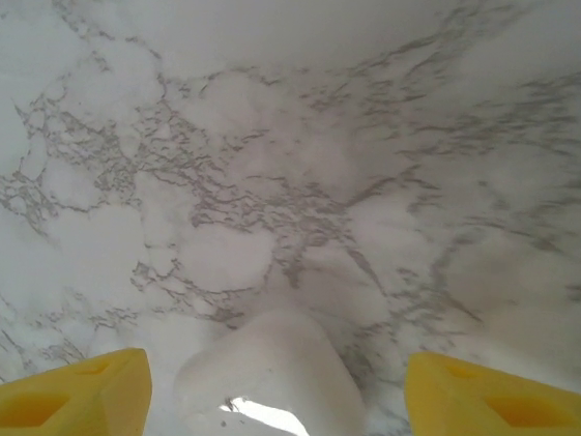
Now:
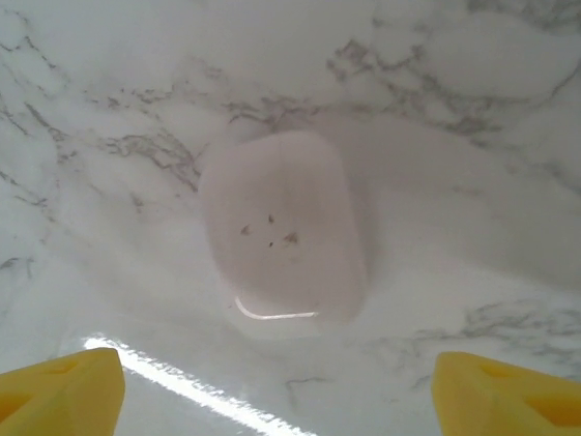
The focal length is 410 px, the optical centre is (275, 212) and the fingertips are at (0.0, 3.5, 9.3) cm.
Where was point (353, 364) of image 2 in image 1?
out of view
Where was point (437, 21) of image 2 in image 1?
[179, 238]
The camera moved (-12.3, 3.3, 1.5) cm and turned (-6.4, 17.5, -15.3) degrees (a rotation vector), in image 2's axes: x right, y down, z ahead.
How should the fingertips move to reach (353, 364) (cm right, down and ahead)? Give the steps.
Same point in image 1: out of view, so can't triangulate
Depth by eye: about 13.3 cm
Right of the camera = (x - centre x) * depth / focal length = (353 - 275) * 13.3 / 410 = 2.5 cm
Down from the camera = (y - centre y) * depth / focal length = (364 - 212) * 13.3 / 410 = 4.9 cm
Offset = (right, down, depth) - fingertips = (2.5, 4.9, 13.3) - (0.0, 3.5, 9.3) = (2.5, 1.4, 4.0) cm
Between the fingers? no
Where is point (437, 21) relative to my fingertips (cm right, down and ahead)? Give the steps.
Same point in image 1: (179, 238)
Lens distortion: small
Corrected for the turn = (179, 238) rotated by (6.4, -17.5, 15.3) degrees = (35, 145)
Shift in x = 35 - 437 = -402 px
Pixels from centre = 35 - 275 = -240 px
Depth = (focal length * move right - pixels from centre * move ahead) / shift = (410 * (-12.3) - (-240) * 1.5) / (-402) = (-5043 - (-360)) / (-402) = -4683 / (-402) = 11.6 cm
Right of the camera = (x - centre x) * depth / focal length = (437 - 275) * 11.6 / 410 = 4.6 cm
Down from the camera = (y - centre y) * depth / focal length = (21 - 212) * 11.6 / 410 = -5.4 cm
Offset = (right, down, depth) - fingertips = (4.6, -5.4, 11.6) - (0.0, 3.5, 9.3) = (4.6, -8.9, 2.3) cm
Between the fingers? no
